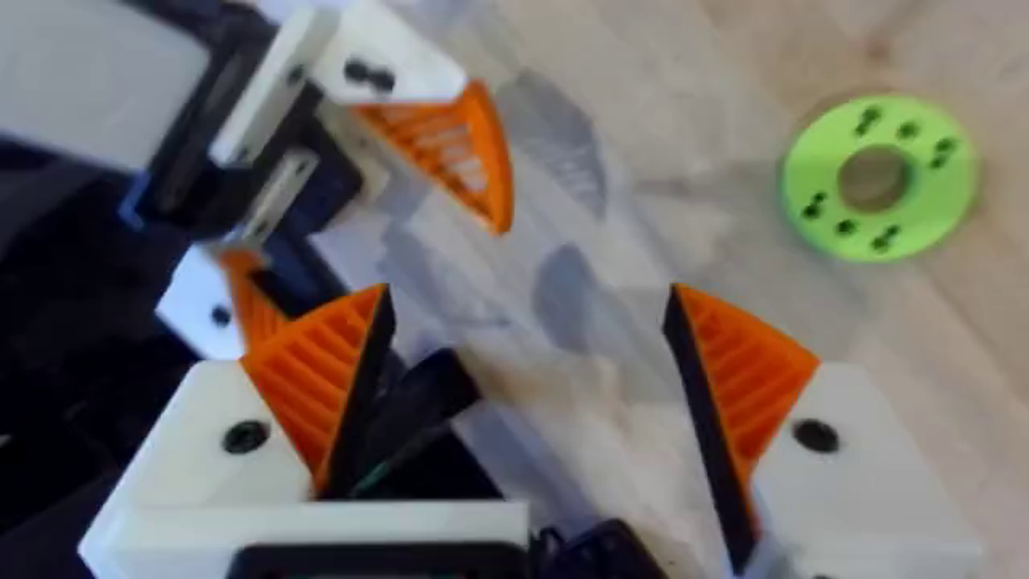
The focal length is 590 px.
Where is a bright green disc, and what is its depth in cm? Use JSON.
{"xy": [873, 123], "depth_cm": 30.5}
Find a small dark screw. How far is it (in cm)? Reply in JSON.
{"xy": [812, 436], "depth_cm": 12.1}
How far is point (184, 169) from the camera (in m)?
0.23
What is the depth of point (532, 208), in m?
0.39
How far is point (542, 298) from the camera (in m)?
0.40
